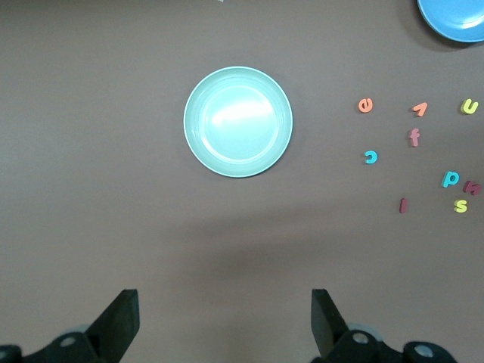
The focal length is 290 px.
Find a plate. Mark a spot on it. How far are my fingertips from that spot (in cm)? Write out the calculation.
Where the fingertips would meet: at (226, 295), depth: about 16.4 cm
Plate: at (237, 119), depth: about 54.7 cm
Ahead = object depth - fingertip depth = 54.7 - 16.4 = 38.3 cm
Right of the fingertips: about -0.2 cm
Down from the fingertips: about -18.5 cm
Distance = sqrt(ahead^2 + right^2 + down^2) = sqrt(38.3^2 + (-0.2)^2 + (-18.5)^2) = 42.5 cm
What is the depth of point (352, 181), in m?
0.56
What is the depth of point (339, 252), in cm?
57.9
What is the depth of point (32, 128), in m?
0.56
